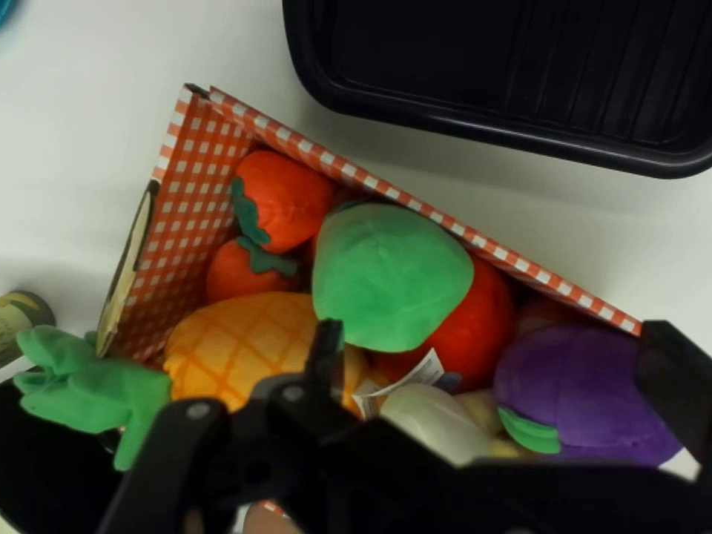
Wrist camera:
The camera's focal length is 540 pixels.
How long would a straight line from the checkered wall @ (425, 209) to the purple plush @ (574, 385) be (mm)? Use a full sentence.
=> A string stretched from the checkered wall @ (425, 209) to the purple plush @ (574, 385) would measure 98 mm.
Tell me which of the checkered wall @ (425, 209) and the black oven tray @ (484, 134) is more distant from the lens. Use a full sentence.
=> Between the black oven tray @ (484, 134) and the checkered wall @ (425, 209), the one that lies farther from the camera is the black oven tray.
Which of these two is further from the camera: the spot at pixel (556, 122), the spot at pixel (379, 301)? Use a full sentence.
=> Comparing how far the spot at pixel (556, 122) and the spot at pixel (379, 301) are from the camera, the farther is the spot at pixel (556, 122).
How far away from the viewer does the purple plush @ (574, 385) sit (mm)? Use a full sentence.
=> The distance from the camera to the purple plush @ (574, 385) comes out to 226 mm.
